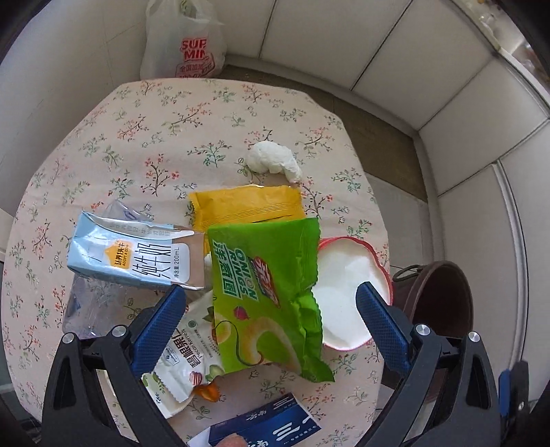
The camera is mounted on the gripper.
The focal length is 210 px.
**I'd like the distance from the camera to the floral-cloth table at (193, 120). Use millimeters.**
268 mm.

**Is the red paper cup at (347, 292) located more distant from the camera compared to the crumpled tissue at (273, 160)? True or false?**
False.

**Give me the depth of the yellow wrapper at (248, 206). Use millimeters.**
226 mm.

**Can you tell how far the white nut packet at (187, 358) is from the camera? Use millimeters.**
150 mm.

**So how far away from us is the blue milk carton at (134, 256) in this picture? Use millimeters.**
143 mm.

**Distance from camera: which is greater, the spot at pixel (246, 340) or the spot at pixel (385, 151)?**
The spot at pixel (385, 151).

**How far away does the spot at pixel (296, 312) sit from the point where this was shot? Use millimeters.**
112 mm.

